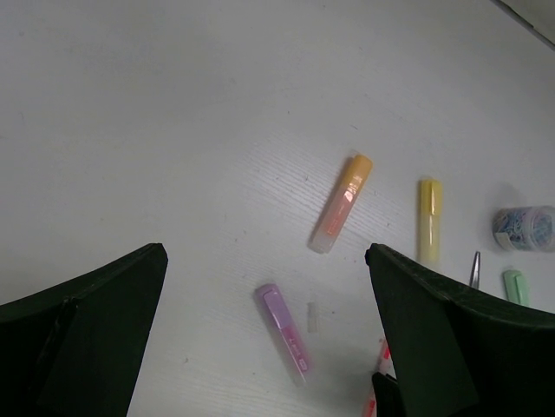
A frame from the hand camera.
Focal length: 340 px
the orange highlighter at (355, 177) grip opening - 0.9 inches
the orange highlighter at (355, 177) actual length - 4.7 inches
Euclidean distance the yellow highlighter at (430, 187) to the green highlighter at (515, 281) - 7.0 inches
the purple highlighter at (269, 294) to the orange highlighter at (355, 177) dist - 6.3 inches
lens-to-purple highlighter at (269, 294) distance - 13.7 inches
